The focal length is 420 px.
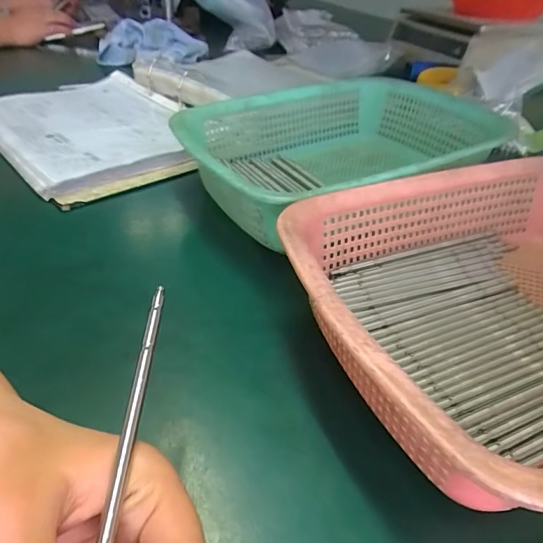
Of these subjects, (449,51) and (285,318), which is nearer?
(285,318)

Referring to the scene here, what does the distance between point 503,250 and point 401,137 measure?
215mm

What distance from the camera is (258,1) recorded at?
0.89 metres

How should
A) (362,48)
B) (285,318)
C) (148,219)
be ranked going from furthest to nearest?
(362,48) → (148,219) → (285,318)

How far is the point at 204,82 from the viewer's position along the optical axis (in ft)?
2.01

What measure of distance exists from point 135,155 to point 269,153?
153mm

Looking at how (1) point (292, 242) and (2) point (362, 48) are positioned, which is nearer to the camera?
(1) point (292, 242)

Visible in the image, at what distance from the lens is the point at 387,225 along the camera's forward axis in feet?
1.07

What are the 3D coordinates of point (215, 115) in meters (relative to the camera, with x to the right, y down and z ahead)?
(-0.061, -0.169, 0.459)

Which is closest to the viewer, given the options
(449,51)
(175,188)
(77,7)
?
(175,188)

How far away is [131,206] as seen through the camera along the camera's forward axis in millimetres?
431

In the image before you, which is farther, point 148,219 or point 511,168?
point 148,219

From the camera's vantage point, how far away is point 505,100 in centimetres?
56.7

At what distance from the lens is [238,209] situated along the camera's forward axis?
365 millimetres

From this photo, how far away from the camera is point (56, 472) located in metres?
0.14

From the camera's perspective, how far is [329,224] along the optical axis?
0.990ft

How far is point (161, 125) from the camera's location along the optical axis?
0.55 m

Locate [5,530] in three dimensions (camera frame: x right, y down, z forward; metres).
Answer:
(-0.077, 0.075, 0.122)

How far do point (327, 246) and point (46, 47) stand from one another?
940 mm

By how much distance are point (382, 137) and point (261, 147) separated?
0.16 metres

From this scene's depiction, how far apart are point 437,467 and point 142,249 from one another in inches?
11.39

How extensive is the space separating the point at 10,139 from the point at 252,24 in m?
0.65

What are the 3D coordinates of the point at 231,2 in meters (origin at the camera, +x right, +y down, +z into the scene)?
(-0.084, -0.563, 0.889)
